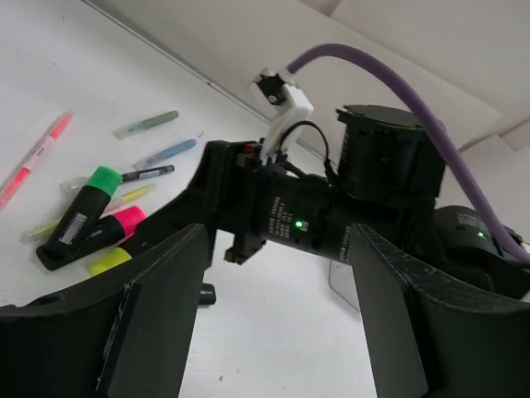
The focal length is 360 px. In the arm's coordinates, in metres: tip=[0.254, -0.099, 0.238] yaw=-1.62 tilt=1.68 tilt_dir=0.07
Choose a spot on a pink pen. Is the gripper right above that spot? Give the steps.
Pink pen: pixel (13, 184)
Spot straight below the gripper: (51, 385)
Offset right in the image ≈ -0.102 m
Offset up in the image ≈ 0.136 m
Image right, in the arm's axes = (cos(yaw), sin(yaw)) = (cos(-1.62), sin(-1.62)) = (-0.049, -0.999)
Image up, in the arm's axes = (-sin(yaw), cos(yaw)) = (0.999, -0.049)
Move = offset right × image right + offset up × image up = -0.102 × (-0.049, -0.999) + 0.136 × (0.999, -0.049) = (0.141, 0.095) m
Goal = tip + move = (0.254, -0.099) + (0.141, 0.095) = (0.395, -0.004) m
Length of the move = √(0.141² + 0.095²) = 0.170 m
Lined up (within 0.02 m)? 0.170 ≥ 0.02, so no
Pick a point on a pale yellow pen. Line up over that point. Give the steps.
Pale yellow pen: pixel (37, 235)
Spot straight below the gripper: (51, 385)
Offset right in the image ≈ -0.064 m
Offset up in the image ≈ 0.104 m
Image right, in the arm's axes = (cos(yaw), sin(yaw)) = (cos(-1.62), sin(-1.62)) = (-0.049, -0.999)
Image up, in the arm's axes = (-sin(yaw), cos(yaw)) = (0.999, -0.049)
Move = offset right × image right + offset up × image up = -0.064 × (-0.049, -0.999) + 0.104 × (0.999, -0.049) = (0.107, 0.059) m
Goal = tip + move = (0.254, -0.099) + (0.107, 0.059) = (0.361, -0.040) m
Length of the move = √(0.107² + 0.059²) = 0.122 m
Lined up already (within 0.02 m)? 0.122 ≥ 0.02, so no
